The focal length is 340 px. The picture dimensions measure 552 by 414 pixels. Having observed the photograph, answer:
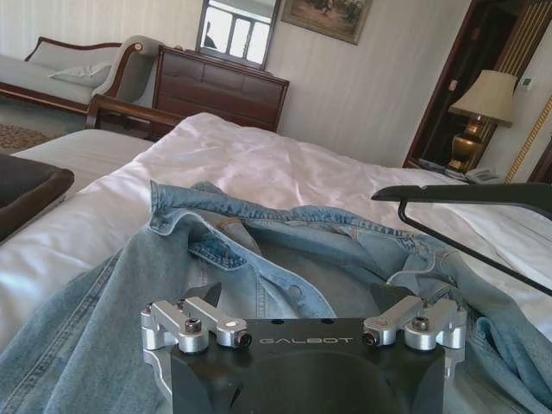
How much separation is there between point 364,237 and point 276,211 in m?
0.156

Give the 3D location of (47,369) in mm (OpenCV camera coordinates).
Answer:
(-184, 126, 268)

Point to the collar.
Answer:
[203,228]

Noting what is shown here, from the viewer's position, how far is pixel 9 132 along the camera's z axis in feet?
8.205

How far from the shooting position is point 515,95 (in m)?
2.508

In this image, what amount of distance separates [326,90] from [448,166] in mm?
1577

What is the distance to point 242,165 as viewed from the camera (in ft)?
3.494

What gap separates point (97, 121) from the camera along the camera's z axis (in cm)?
164.1

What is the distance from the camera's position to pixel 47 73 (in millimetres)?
2772

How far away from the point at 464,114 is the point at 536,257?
193.0cm

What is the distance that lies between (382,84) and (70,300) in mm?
3821

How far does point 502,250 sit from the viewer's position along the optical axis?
37.36 inches

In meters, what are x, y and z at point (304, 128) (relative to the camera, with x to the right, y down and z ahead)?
(0.289, -0.904, 3.739)

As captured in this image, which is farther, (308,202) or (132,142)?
(132,142)

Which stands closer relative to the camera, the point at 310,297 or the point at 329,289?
the point at 310,297

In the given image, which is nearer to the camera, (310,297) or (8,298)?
(8,298)

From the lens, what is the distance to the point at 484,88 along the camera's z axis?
7.699 feet

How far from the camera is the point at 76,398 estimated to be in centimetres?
24.5
